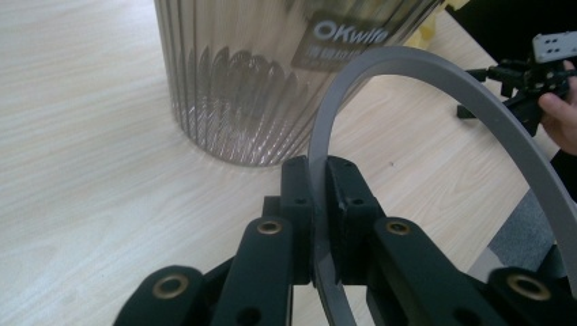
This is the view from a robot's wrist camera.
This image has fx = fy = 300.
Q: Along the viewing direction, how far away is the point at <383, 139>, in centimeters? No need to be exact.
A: Approx. 39 centimetres.
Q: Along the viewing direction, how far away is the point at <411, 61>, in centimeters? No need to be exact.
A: Approx. 17 centimetres.
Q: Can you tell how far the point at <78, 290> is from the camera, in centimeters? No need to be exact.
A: Approx. 22 centimetres.
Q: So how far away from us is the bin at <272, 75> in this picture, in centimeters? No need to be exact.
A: Approx. 18 centimetres.
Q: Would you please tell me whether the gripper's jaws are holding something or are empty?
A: The jaws are holding a curved grey strip.
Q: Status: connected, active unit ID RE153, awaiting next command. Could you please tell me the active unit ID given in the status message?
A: The active unit ID is RE153.
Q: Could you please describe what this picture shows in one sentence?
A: A dark gripper holds a curved grey strip above a light wood-grain tabletop, with a ribbed translucent container behind it and a person's hand near a black device at the right.
